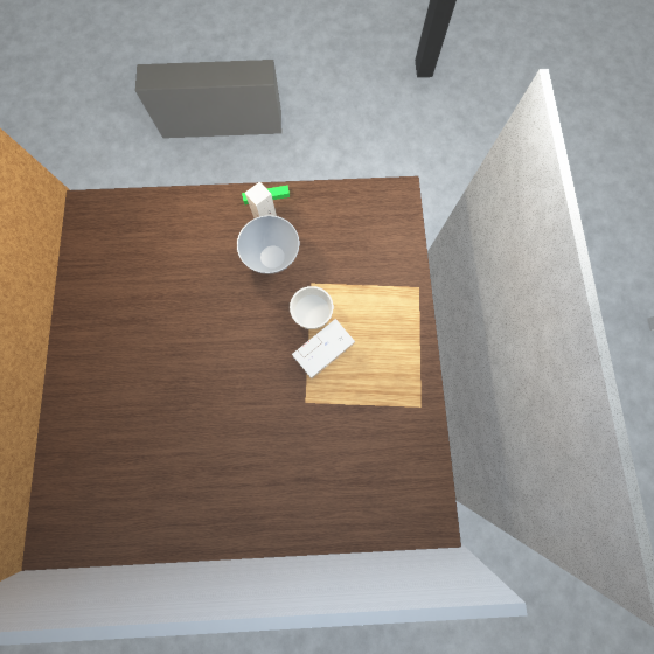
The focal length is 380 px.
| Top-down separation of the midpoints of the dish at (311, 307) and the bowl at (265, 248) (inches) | 8 |
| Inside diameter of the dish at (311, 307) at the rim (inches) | 4 |
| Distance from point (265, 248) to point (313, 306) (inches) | 9 |
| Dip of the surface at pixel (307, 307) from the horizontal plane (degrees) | 0 |
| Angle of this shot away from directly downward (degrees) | 13 |
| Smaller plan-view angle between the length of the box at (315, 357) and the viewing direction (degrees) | 50 |
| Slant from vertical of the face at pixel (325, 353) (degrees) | 90 |
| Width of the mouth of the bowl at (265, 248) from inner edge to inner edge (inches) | 7 |
